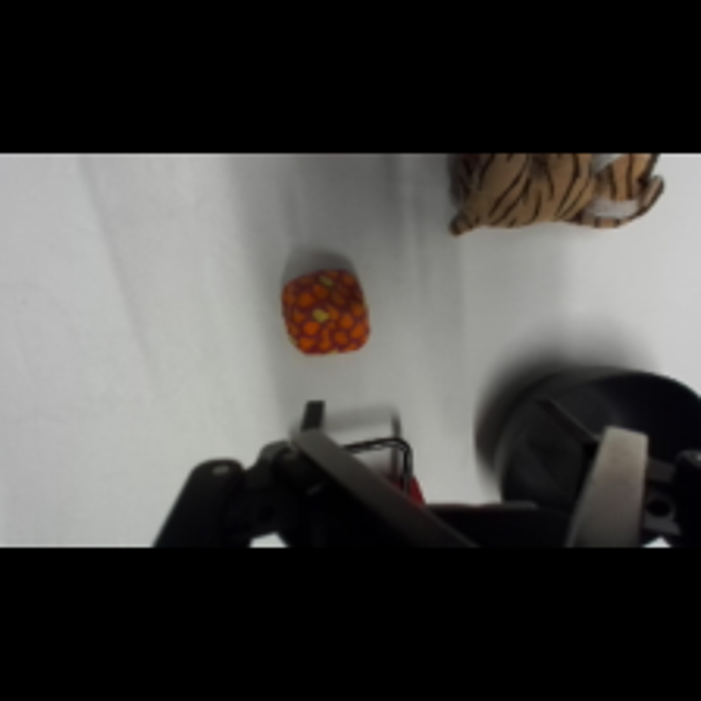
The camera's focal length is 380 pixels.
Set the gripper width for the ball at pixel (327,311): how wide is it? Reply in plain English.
roughly 6.0 centimeters
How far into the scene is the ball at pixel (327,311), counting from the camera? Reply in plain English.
The depth is 25.8 centimeters.
